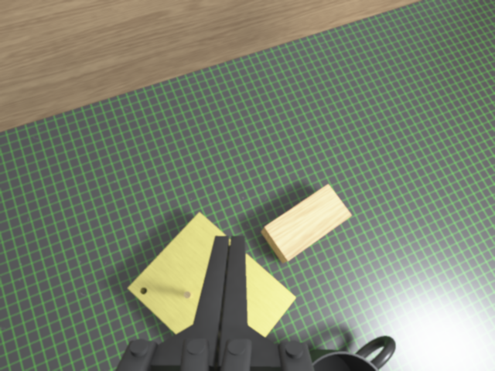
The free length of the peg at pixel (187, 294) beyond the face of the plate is 51 millimeters.
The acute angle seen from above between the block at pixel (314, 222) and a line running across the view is 34°.
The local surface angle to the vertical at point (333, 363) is 90°.
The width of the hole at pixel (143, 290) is 7 millimeters.
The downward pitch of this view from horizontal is 72°.
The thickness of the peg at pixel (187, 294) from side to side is 6 millimeters.
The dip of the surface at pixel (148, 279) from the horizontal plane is 0°.
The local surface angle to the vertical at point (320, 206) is 90°.
